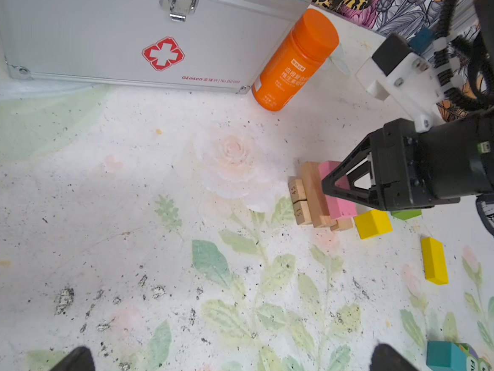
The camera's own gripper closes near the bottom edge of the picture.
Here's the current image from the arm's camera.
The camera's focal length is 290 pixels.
The gripper's remaining advance to be level with the teal cube at pixel (445,354) is 0.171m.
The yellow cube at pixel (431,246) is located 0.449m from the end effector's fingertips.
The remaining forward travel before the fingers are even with the orange bottle at pixel (310,42) is 0.279m.
Getting the TCP in line with the orange bottle at pixel (310,42) takes 0.085m right and 0.093m up.
In the left-right direction, the teal cube at pixel (445,354) is displaced from the claw by 0.264m right.
